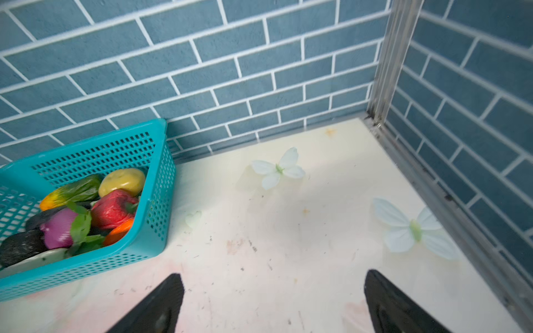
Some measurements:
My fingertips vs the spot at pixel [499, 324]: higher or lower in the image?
Higher.
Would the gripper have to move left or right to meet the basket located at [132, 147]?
Left.
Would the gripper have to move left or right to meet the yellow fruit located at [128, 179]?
Left.
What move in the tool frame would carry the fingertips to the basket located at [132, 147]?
Left 29.6 cm; down 4.6 cm; forward 32.7 cm.
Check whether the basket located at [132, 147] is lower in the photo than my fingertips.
No.
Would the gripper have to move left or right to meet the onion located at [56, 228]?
Left.
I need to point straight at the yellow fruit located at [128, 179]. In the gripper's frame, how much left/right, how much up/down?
Left 28.1 cm; down 9.0 cm.
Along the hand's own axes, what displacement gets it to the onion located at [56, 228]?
Left 36.4 cm; down 13.3 cm; forward 19.0 cm.
